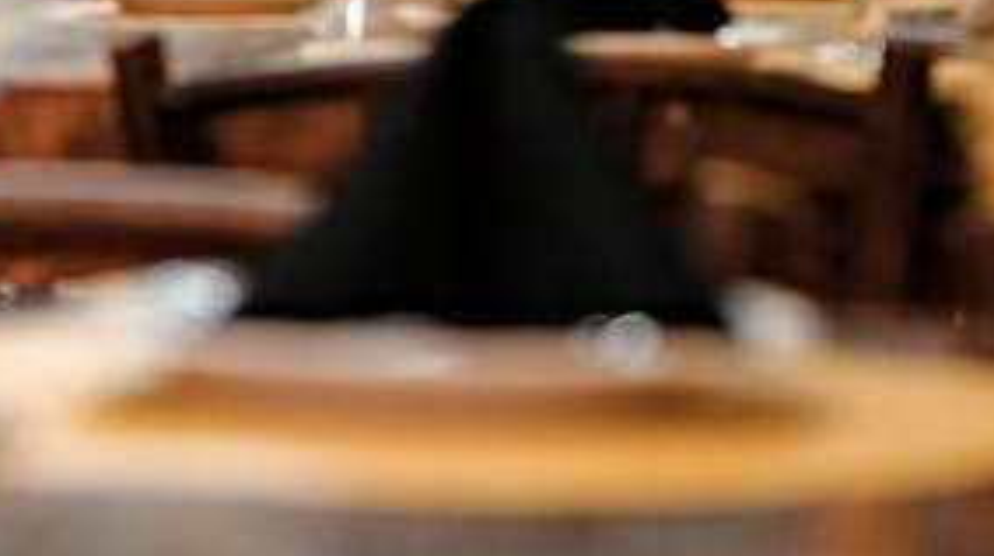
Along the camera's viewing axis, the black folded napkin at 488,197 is one hundred twenty-eight centimetres out.
